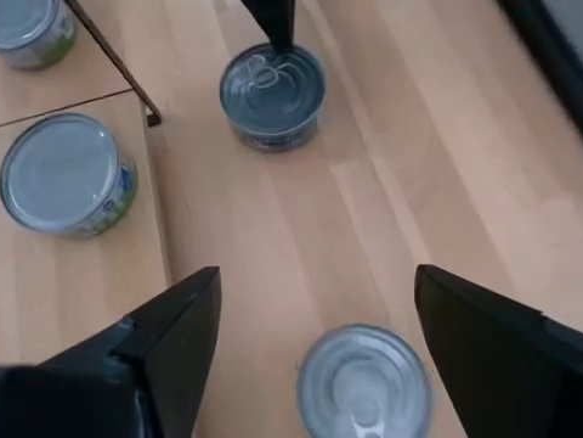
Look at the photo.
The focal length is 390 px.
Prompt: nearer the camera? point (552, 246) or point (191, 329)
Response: point (191, 329)

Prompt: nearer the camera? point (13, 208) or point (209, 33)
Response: point (13, 208)

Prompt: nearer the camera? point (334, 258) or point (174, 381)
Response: point (174, 381)

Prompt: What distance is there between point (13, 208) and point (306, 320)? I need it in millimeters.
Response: 220 mm

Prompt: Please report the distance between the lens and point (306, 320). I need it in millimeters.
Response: 304 mm

